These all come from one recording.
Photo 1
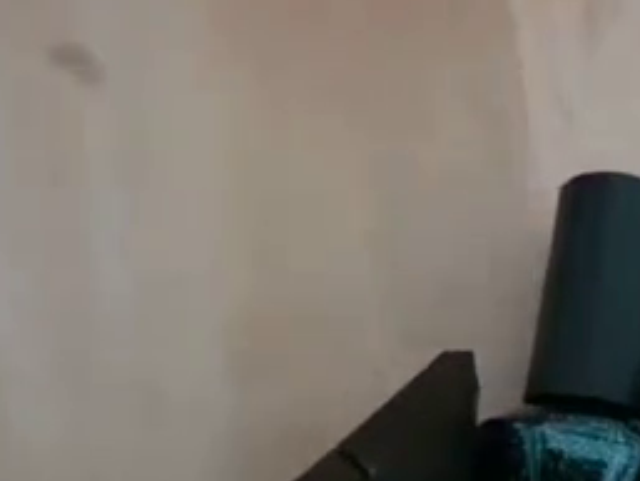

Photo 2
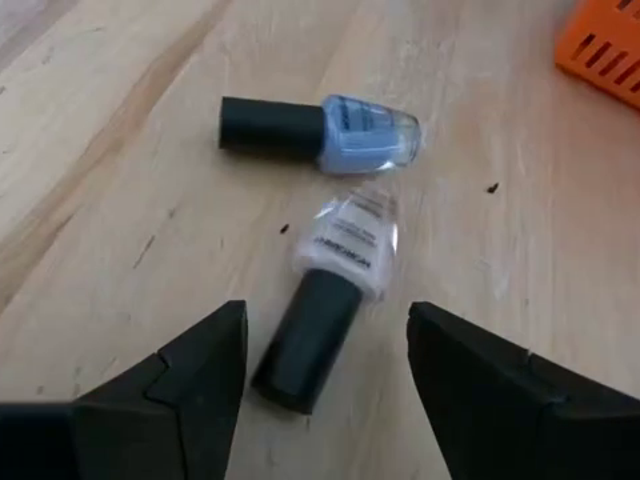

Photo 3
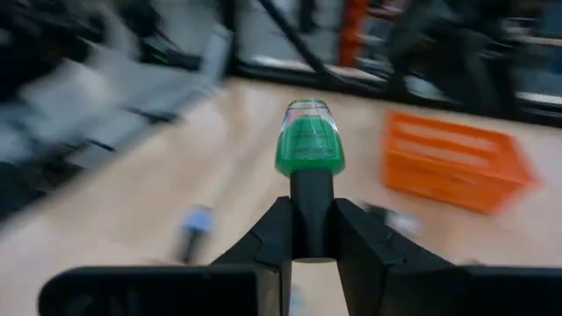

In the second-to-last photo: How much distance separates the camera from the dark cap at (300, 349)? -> 9.8 cm
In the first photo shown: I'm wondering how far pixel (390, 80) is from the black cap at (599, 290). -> 5.5 cm
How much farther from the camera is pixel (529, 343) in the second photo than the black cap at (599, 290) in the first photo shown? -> 3.9 cm
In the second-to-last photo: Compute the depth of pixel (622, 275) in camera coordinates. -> 15.0 cm
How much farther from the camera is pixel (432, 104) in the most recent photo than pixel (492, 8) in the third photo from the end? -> 43.3 cm
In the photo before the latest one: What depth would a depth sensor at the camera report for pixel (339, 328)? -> 10.4 cm
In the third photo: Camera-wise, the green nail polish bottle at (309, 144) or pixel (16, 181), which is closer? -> the green nail polish bottle at (309, 144)
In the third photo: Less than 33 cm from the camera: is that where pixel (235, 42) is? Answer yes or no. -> no
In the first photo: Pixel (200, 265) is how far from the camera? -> 12.2 cm
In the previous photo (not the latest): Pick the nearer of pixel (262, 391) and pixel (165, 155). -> pixel (262, 391)
